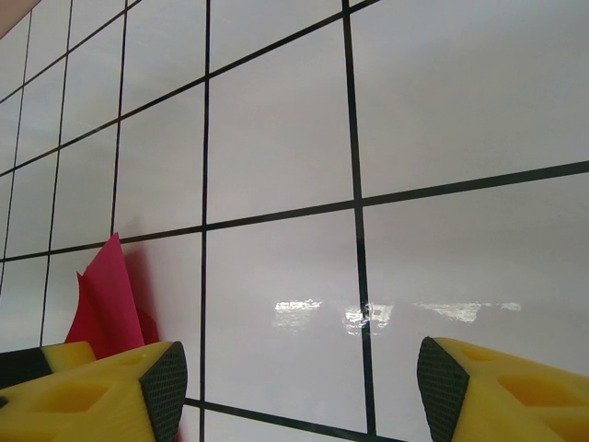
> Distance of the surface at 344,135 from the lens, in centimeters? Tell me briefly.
Measured from the camera, the surface at 344,135 is 17.5 centimeters away.
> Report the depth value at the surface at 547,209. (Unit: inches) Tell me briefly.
Seen from the camera, the surface at 547,209 lies at a depth of 5.0 inches.
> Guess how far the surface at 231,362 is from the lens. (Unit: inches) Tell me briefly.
The surface at 231,362 has a depth from the camera of 7.7 inches.
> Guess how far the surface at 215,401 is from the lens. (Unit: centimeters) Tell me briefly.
The surface at 215,401 is at a depth of 19.7 centimeters.
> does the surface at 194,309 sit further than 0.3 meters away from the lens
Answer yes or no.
No
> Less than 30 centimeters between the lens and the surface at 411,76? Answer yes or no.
Yes
